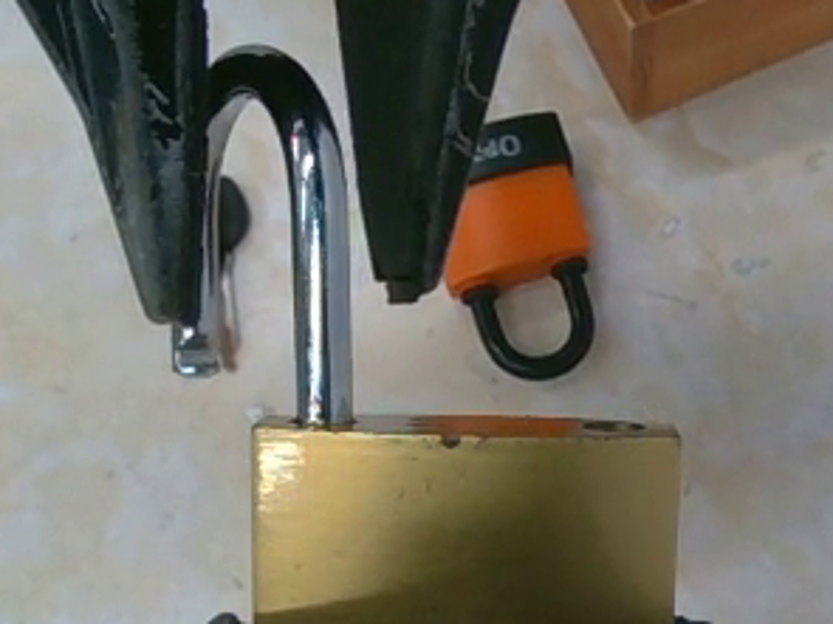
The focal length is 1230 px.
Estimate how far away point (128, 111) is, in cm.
12.9
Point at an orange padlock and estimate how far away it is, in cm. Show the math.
Location: (518, 244)
Edges: (508, 118), (525, 380)
Size in pixels = √((525 - 508)² + (380 - 118)²) = 263 px
Physical size ≈ 7.3 cm
Depth = focal length · physical size / size in pixels = 1230 · 7.3 / 263 = 34.1 cm
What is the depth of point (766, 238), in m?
0.350
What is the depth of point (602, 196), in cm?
35.7
